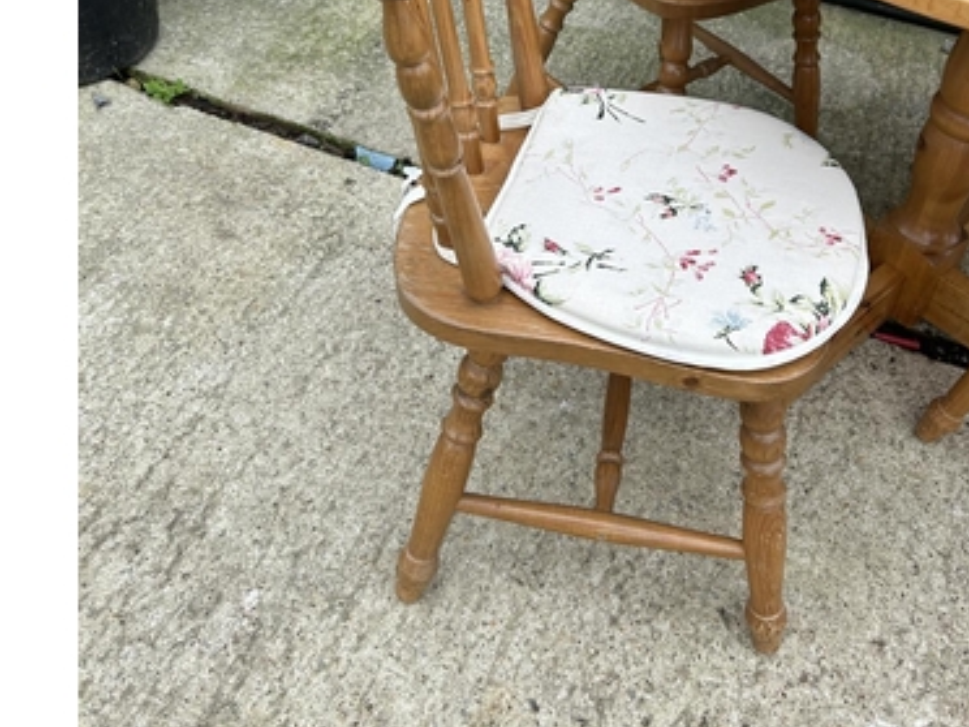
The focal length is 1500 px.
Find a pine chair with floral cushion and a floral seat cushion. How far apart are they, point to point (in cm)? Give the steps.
Pine chair with floral cushion: at (579, 191), depth ~ 160.1 cm
Floral seat cushion: at (681, 228), depth ~ 156.2 cm
Difference across the image ~ 11.1 cm
Depth difference = 160.1 - 156.2 = 3.9 cm
Distance = sqrt(difference across the image**2 + depth difference**2) = sqrt(11.1**2 + 3.9**2) = 11.8 cm
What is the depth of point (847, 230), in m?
1.58
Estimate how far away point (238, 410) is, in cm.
191.5
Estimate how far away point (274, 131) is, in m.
2.40
